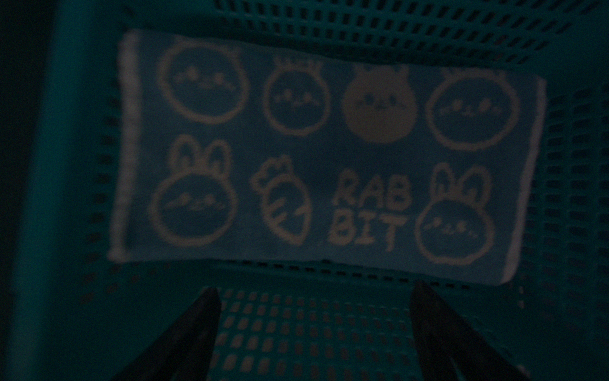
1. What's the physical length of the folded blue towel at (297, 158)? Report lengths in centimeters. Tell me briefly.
Around 26.7 centimeters, longest side.
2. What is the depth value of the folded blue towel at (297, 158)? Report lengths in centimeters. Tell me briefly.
Around 15.0 centimeters.
